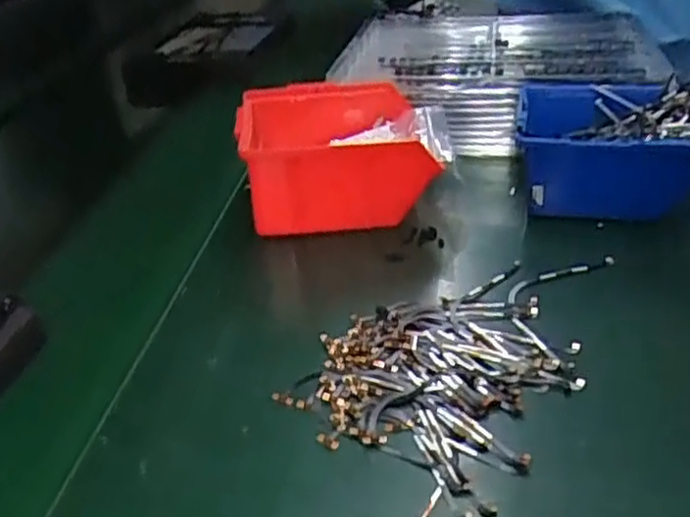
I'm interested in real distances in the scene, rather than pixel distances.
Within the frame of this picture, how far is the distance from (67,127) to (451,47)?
1.42 meters

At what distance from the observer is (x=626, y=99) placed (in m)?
0.51

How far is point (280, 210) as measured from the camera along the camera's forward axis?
0.48 metres

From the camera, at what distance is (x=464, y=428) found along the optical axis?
0.33 m

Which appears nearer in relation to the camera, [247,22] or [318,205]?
[318,205]

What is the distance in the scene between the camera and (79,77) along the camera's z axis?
1.74 m

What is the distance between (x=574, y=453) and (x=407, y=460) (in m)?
0.07

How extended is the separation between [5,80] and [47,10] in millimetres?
243

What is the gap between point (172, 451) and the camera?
1.096ft

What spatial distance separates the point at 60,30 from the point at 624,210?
1503 millimetres

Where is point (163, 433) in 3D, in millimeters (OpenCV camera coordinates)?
(-87, 83, 344)

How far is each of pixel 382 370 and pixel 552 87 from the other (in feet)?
0.92

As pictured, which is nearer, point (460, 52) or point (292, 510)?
point (292, 510)

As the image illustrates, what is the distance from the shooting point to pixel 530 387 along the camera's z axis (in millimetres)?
353

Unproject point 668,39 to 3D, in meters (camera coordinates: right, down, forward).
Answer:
(0.322, -0.218, 0.717)

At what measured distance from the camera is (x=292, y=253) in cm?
48.7

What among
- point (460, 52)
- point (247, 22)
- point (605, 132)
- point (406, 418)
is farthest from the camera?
point (247, 22)

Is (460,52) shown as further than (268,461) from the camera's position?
Yes

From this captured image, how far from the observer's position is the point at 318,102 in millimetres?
552

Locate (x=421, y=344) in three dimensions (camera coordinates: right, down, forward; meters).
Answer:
(0.041, 0.045, 0.383)

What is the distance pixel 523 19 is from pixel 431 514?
21.35 inches

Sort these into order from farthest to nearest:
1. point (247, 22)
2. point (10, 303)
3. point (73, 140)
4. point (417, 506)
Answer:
1. point (73, 140)
2. point (247, 22)
3. point (10, 303)
4. point (417, 506)

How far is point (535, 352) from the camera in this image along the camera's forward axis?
373 millimetres
